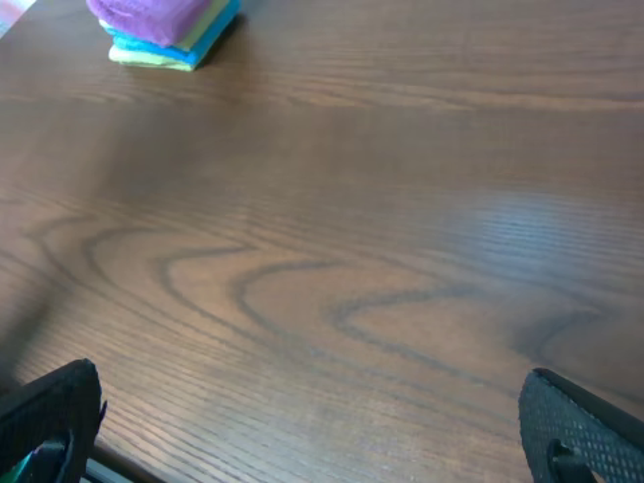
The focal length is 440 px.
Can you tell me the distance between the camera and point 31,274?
478mm

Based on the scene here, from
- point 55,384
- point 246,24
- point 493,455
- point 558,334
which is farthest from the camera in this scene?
point 246,24

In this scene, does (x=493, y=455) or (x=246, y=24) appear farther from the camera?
(x=246, y=24)

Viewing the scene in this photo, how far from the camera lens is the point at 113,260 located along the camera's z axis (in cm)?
45.0

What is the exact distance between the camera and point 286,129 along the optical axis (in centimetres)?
47.0

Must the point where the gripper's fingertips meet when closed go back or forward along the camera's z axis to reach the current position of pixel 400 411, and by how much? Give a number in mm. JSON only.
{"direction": "forward", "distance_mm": 203}

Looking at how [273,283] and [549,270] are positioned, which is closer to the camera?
[549,270]

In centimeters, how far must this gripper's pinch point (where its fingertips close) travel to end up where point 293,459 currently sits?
24.0

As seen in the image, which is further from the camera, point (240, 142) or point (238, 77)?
point (238, 77)

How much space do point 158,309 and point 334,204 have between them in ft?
0.62

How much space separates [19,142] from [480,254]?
2.175ft

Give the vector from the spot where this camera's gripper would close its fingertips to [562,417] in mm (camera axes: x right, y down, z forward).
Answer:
(48, -2, -14)

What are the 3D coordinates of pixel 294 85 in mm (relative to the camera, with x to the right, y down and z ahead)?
(-32, -182, 504)

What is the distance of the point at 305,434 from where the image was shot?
0.31 metres

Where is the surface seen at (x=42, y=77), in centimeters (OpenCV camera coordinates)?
(-47.5, -28.0, 71.5)

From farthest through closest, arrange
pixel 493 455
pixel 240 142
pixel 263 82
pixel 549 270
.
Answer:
pixel 263 82 → pixel 240 142 → pixel 549 270 → pixel 493 455

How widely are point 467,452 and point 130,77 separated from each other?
0.63 m

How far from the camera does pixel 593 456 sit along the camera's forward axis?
0.07 meters

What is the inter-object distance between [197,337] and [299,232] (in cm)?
12.8

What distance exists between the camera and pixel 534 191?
35.0cm

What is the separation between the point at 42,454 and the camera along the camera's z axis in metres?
0.08

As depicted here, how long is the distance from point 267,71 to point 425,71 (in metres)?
0.19

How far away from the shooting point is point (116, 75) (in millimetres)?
640

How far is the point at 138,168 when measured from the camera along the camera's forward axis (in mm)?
513

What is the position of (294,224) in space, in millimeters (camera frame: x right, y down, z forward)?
(-26, -16, 403)

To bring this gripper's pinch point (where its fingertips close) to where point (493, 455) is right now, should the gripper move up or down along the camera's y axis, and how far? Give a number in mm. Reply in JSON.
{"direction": "down", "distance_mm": 98}

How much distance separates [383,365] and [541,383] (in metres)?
0.24
